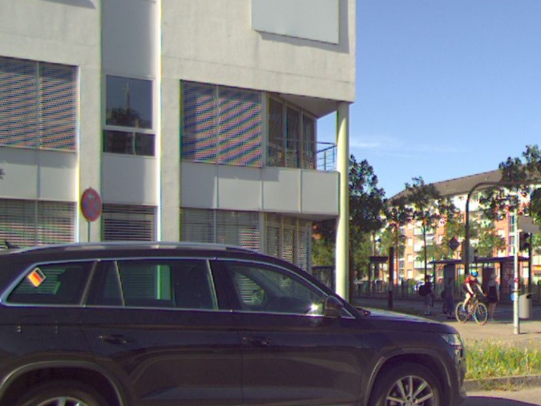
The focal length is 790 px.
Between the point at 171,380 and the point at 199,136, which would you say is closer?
the point at 171,380

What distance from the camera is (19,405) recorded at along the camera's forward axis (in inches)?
226

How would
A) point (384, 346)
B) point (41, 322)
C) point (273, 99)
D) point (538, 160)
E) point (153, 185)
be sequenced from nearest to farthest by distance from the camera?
point (41, 322) < point (384, 346) < point (153, 185) < point (273, 99) < point (538, 160)

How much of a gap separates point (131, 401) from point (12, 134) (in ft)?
60.4

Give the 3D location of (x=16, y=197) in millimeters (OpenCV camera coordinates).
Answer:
(-6414, -51, 22787)

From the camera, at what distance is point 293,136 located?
88.6 feet

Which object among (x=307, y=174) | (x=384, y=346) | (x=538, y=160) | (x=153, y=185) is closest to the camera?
(x=384, y=346)

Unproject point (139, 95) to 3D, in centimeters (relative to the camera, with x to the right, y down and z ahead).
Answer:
(-397, -322, 2721)

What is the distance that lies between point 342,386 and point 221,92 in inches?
737

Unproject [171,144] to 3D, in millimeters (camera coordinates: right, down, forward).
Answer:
(-2624, -1562, 23753)

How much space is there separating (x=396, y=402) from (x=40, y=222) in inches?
704

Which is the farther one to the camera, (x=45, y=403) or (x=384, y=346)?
(x=384, y=346)

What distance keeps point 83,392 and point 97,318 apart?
503mm

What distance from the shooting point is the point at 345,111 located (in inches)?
1009

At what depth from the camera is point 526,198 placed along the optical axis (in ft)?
148

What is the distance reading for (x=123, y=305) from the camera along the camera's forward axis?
6009mm

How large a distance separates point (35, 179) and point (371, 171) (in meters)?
21.0

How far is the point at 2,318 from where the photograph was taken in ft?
19.4

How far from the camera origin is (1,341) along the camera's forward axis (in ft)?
19.0

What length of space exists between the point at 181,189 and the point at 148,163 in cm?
112

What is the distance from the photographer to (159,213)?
23475 mm

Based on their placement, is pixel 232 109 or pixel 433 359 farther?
pixel 232 109

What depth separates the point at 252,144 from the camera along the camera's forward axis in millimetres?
30401
